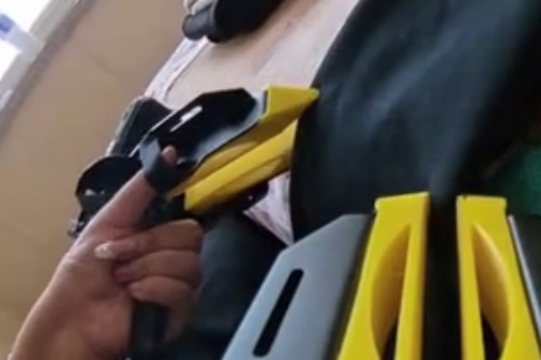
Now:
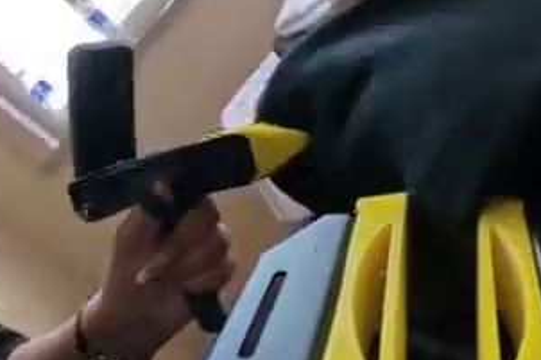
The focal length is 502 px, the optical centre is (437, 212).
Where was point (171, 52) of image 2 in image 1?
[79, 51]
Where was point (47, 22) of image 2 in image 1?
out of view
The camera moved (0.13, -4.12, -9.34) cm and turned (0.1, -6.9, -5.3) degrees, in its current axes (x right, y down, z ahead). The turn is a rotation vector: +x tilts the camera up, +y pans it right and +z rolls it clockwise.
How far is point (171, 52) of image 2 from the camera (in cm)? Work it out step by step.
Match in image 1: (79, 51)
Lens distortion: too large to triangulate
Depth by eye ≈ 146.2 cm
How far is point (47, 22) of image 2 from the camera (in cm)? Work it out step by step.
Match in image 1: out of view, so can't triangulate
Depth by eye ≈ 133.1 cm
